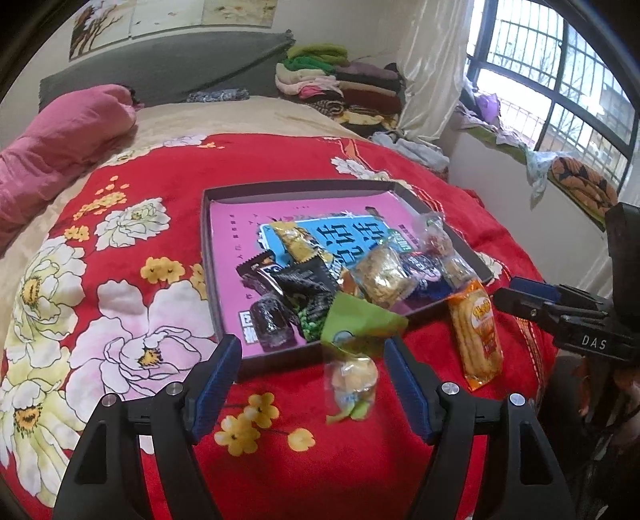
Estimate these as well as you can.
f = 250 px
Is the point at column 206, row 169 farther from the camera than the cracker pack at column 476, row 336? Yes.
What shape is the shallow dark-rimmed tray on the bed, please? Rectangular
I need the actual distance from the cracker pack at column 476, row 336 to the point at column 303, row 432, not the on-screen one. 0.165 meters.
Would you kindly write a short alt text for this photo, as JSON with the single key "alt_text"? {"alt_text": "A gripper reaching toward a tray of packaged snacks on a bed with a red floral blanket"}
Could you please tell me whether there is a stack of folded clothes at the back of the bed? Yes, there is.
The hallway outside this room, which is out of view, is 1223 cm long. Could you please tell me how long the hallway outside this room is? 1223 cm
